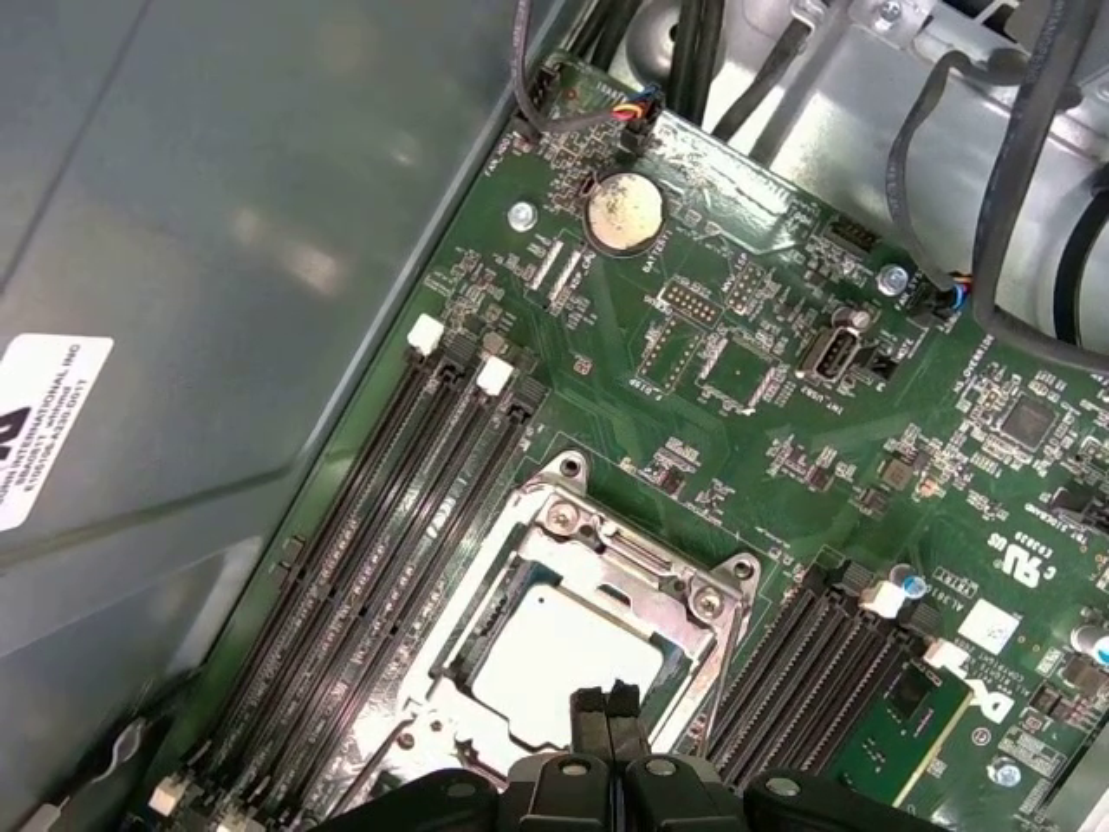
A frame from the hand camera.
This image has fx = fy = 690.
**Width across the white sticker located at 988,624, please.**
about 0.013 m

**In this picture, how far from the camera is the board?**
about 0.185 m

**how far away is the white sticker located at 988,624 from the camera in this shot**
about 0.188 m

